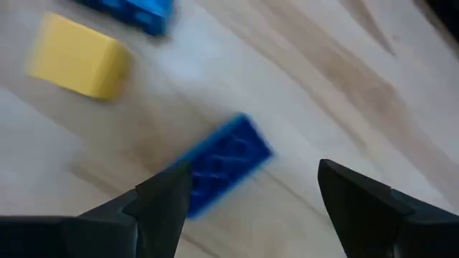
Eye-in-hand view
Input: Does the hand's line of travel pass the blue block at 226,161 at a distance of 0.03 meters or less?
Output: Yes.
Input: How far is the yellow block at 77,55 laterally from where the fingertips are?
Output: Left: 0.082 meters.
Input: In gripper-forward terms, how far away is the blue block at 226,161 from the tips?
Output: 0.022 meters.
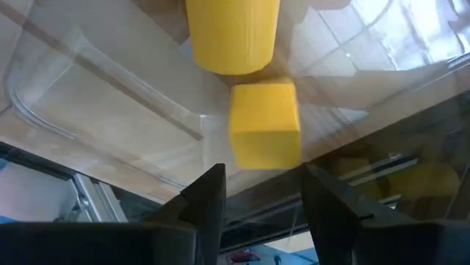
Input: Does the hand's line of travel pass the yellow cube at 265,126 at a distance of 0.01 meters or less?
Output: No.
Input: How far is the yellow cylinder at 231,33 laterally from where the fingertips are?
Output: Left: 0.013 meters.
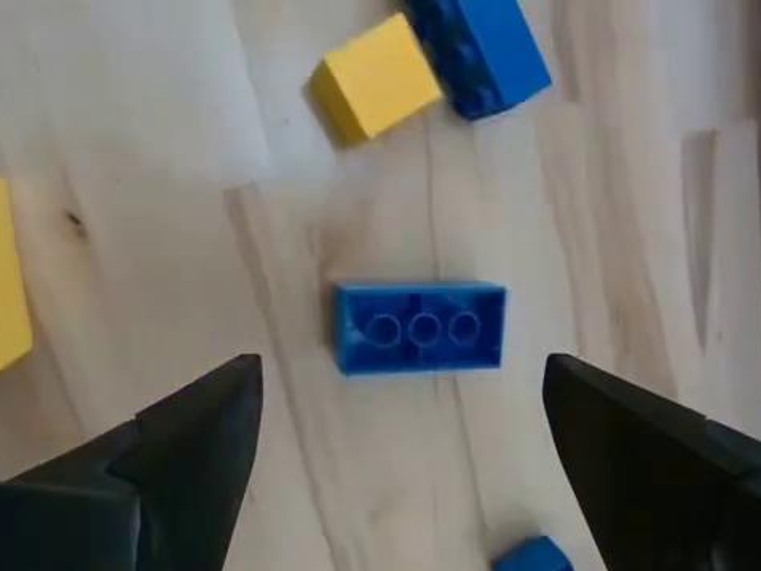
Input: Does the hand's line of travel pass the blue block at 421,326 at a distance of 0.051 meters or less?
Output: Yes.
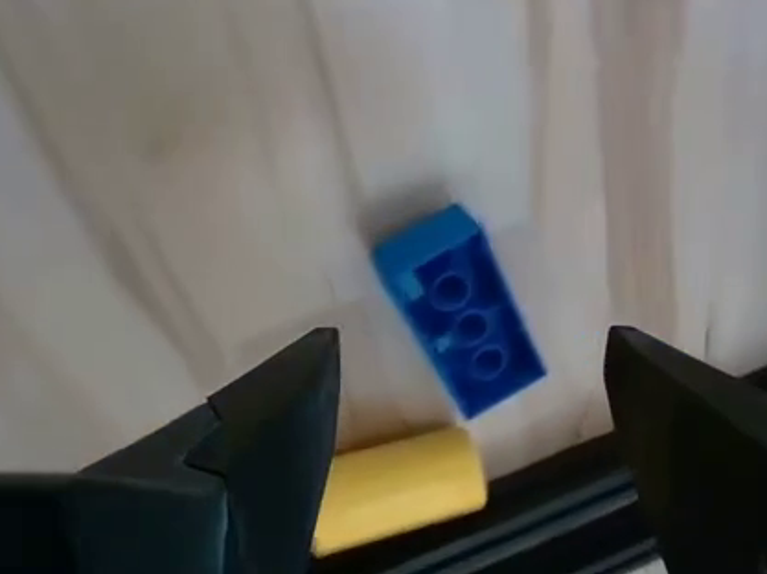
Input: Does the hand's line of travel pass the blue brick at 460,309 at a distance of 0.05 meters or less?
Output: Yes.
